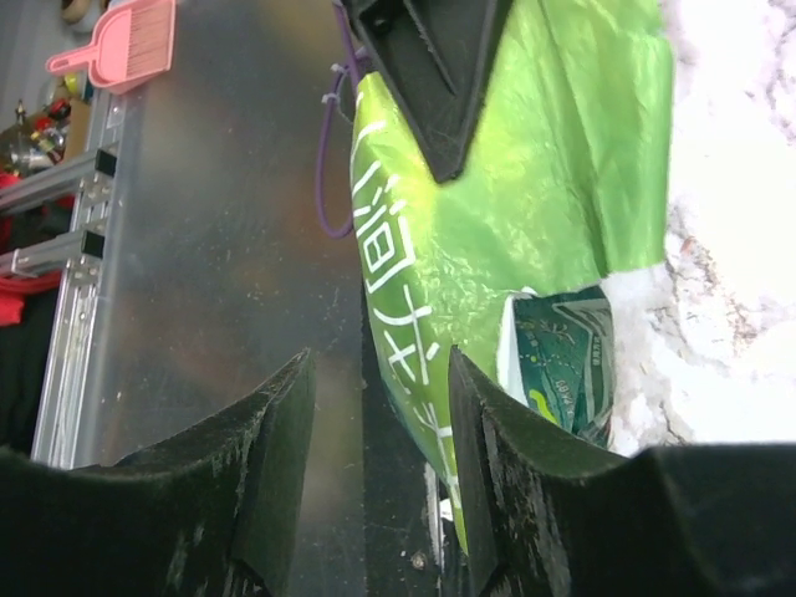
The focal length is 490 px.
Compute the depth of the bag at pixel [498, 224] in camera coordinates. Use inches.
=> 7.9 inches.
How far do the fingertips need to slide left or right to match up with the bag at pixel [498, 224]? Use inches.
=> Right: 1.8 inches.
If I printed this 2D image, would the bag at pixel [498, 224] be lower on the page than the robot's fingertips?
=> No.
